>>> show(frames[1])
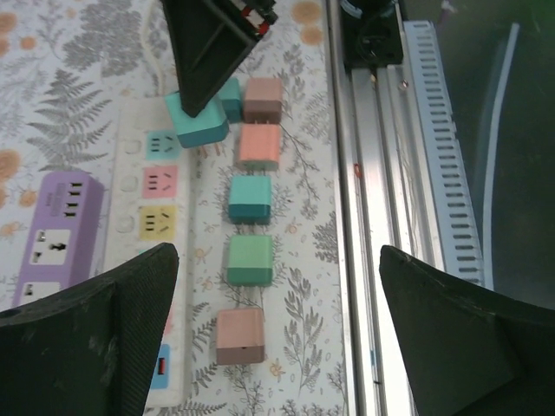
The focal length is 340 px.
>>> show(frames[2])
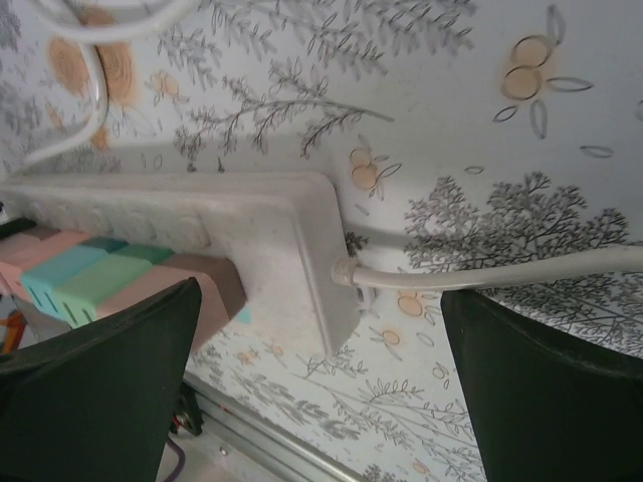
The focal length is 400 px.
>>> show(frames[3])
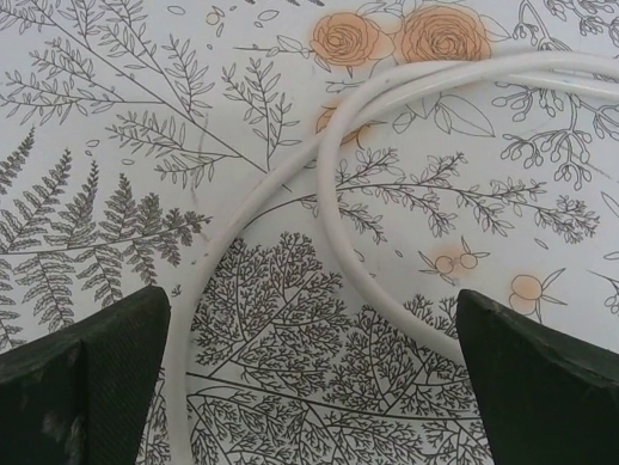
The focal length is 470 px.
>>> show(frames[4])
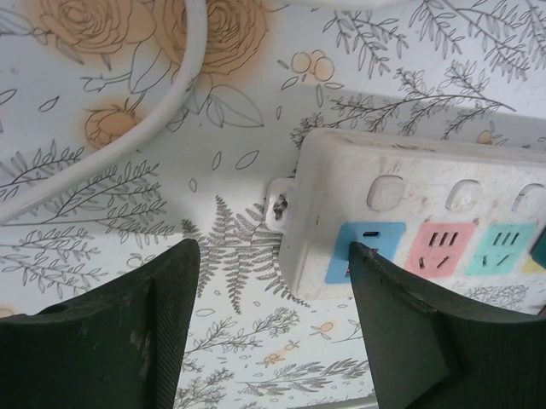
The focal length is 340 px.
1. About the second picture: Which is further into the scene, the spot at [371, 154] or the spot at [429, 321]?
The spot at [429, 321].
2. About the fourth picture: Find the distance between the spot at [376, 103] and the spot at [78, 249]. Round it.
15 cm.
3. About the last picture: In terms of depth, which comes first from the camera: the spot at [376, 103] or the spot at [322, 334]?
The spot at [376, 103].
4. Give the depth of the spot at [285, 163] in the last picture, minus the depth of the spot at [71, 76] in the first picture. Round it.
-26 cm.
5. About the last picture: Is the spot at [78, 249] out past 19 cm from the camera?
No.
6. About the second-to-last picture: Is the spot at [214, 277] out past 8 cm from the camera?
Yes.
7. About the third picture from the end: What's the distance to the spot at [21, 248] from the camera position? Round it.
25 cm.
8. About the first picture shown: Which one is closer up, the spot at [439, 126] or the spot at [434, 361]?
The spot at [434, 361].
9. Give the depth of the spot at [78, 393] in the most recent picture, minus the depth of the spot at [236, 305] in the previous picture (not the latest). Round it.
-11 cm.
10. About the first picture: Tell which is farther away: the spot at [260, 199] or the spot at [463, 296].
The spot at [260, 199].
